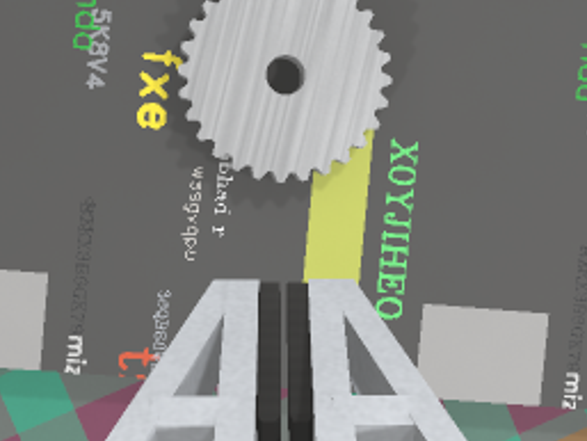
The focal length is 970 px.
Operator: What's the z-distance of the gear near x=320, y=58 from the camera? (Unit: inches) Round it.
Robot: roughly 8 in
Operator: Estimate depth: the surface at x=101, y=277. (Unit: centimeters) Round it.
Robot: roughly 22 cm
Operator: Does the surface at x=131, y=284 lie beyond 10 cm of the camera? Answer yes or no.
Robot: yes
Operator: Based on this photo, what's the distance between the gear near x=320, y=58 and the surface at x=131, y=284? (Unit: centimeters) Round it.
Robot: roughly 7 cm
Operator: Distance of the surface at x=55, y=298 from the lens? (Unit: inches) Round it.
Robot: roughly 9 in
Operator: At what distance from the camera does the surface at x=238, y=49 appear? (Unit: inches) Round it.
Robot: roughly 8 in
